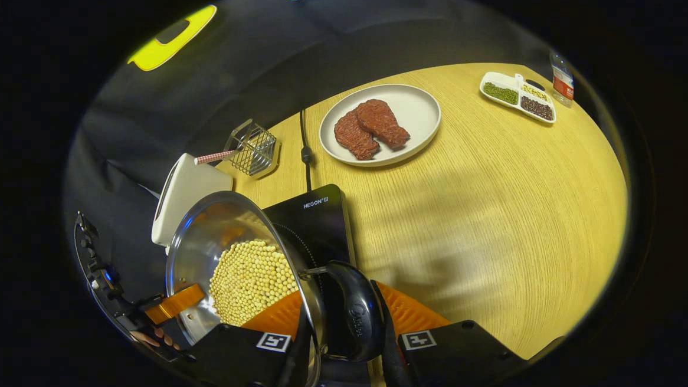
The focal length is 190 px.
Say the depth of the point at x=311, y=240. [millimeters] roughly 192 mm
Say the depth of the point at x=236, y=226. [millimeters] roughly 209 mm
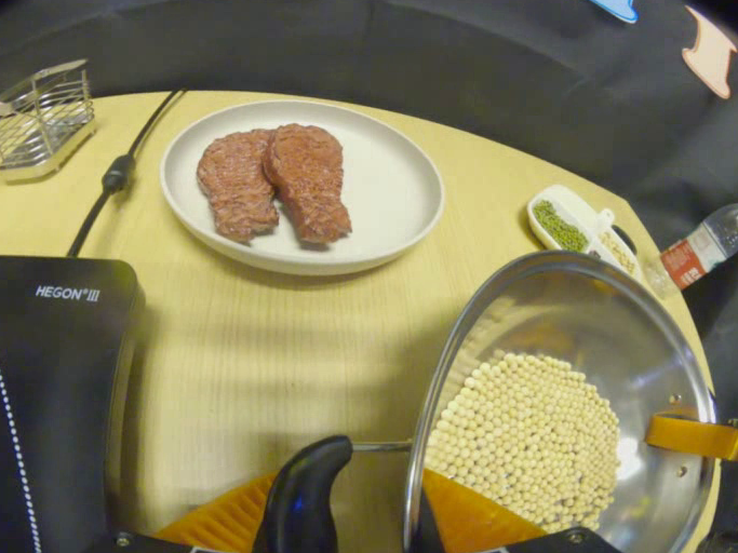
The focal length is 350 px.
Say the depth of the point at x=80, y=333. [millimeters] roughly 99 mm
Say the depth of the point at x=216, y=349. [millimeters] roughly 164 mm
